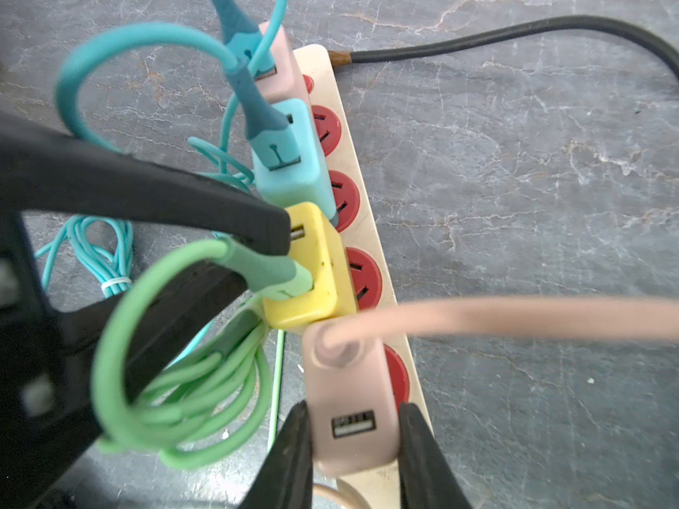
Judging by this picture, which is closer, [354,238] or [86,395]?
[86,395]

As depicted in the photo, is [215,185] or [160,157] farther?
[160,157]

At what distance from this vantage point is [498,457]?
0.143 meters

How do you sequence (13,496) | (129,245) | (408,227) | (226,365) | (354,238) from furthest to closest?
(129,245)
(408,227)
(354,238)
(226,365)
(13,496)

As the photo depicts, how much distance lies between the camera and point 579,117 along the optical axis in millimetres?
182

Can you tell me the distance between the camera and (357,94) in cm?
21.8

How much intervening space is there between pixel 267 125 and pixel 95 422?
0.267 ft

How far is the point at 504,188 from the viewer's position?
0.587ft

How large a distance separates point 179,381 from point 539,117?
0.767 feet

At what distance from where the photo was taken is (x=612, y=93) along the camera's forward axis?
0.600 ft

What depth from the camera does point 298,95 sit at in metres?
0.130

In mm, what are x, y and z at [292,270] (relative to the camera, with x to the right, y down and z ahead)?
(-14, 4, 91)

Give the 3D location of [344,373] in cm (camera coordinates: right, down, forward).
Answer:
(0.2, 3.3, 8.9)

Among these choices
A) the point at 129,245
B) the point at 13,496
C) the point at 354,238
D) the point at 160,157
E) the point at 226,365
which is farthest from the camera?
the point at 160,157

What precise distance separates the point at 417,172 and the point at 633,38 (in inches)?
6.74

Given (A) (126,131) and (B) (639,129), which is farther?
(A) (126,131)

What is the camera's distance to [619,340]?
5.76 inches

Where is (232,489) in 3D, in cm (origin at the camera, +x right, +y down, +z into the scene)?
(-5.6, 11.6, 16.2)

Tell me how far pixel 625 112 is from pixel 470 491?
8.94 inches

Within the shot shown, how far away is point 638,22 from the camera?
0.633 ft

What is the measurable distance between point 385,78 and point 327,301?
0.610ft

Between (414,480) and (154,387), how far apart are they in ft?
0.212

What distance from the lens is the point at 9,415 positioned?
55mm
